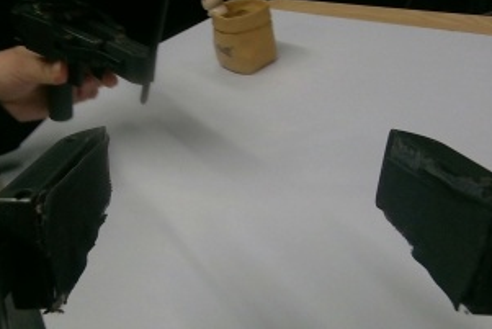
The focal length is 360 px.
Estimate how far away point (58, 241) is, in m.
0.070
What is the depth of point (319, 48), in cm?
46.5
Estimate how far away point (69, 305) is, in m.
0.247
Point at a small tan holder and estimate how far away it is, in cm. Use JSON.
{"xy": [242, 35], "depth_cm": 42.5}
